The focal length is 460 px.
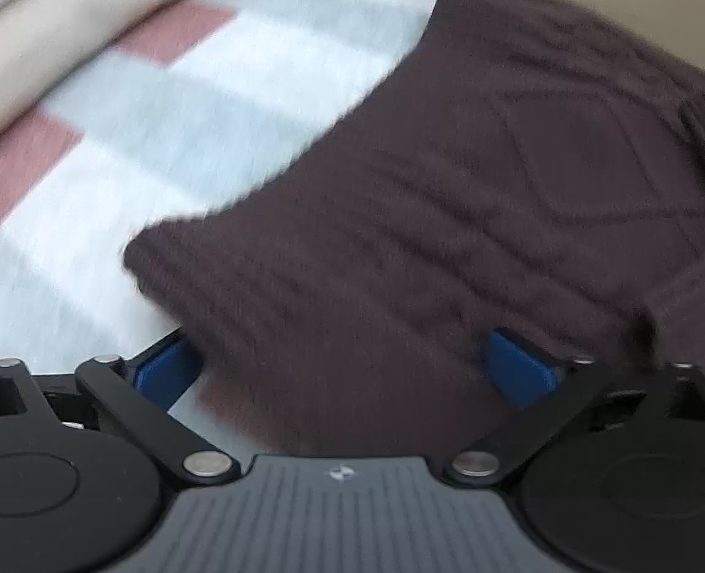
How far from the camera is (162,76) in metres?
0.22

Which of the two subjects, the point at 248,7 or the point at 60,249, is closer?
the point at 60,249

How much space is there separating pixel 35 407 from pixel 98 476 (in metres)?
0.03

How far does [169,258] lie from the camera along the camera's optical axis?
0.15 metres

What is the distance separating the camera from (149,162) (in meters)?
0.19

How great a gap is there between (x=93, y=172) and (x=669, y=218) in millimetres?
290

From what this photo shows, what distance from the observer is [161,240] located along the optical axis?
0.499 feet

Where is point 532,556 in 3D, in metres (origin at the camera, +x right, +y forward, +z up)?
(0.022, 0.046, -0.034)

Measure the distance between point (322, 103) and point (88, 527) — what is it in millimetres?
211

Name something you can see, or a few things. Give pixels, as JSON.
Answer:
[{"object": "dark brown knitted sweater", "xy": [487, 189]}]

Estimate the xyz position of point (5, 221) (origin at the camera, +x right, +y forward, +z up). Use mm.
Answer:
(-168, 172, 27)

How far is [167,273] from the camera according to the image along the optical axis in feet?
0.48

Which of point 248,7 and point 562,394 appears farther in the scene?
point 248,7

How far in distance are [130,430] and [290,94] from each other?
0.629 ft

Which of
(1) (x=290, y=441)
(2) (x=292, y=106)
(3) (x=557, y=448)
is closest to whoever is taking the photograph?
(3) (x=557, y=448)

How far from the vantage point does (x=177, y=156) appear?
0.20 m

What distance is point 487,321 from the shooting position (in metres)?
0.16

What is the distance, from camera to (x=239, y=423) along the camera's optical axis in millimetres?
146
